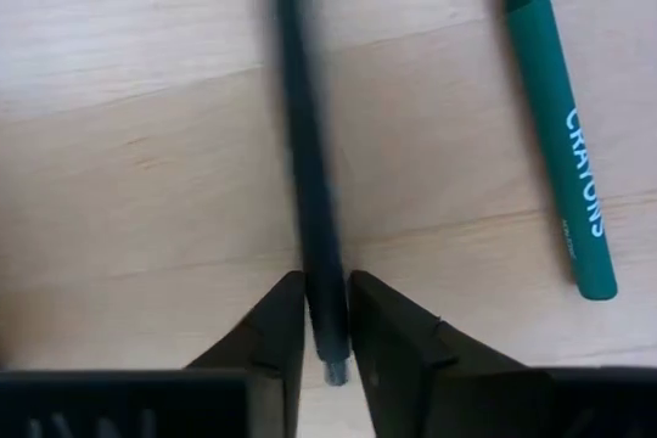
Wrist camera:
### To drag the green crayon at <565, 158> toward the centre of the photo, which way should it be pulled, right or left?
left

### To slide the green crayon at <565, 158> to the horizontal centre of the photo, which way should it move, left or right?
left

